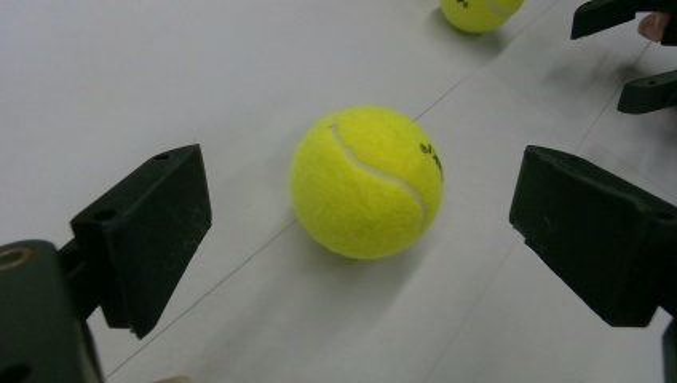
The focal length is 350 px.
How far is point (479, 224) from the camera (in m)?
0.20
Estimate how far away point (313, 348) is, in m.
0.15
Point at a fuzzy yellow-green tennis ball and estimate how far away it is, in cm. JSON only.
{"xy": [368, 179], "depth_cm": 12.3}
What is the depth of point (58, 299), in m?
0.05
